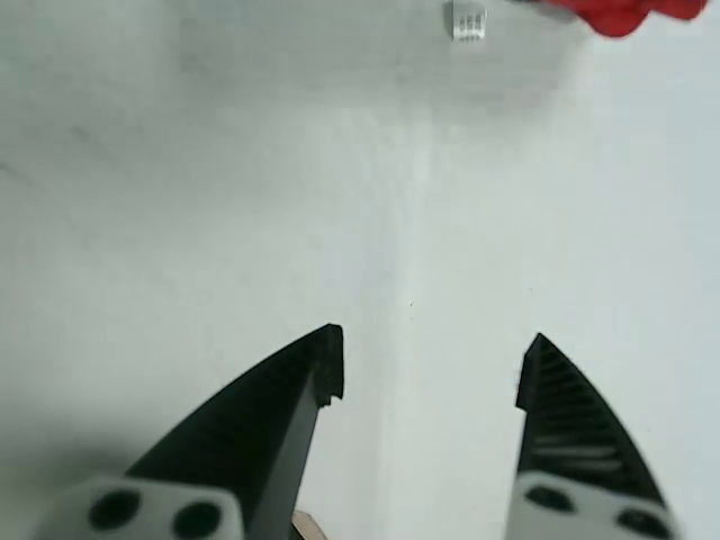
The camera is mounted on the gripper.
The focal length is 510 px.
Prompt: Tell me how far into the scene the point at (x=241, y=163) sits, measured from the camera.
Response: 8.6 inches.

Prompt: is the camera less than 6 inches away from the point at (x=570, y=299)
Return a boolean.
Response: False

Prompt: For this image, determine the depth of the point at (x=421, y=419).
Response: 9.7 inches.

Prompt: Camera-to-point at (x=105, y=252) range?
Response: 8.8 inches.

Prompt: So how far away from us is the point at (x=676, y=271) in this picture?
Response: 9.3 inches.

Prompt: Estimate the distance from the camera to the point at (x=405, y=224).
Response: 8.9 inches.

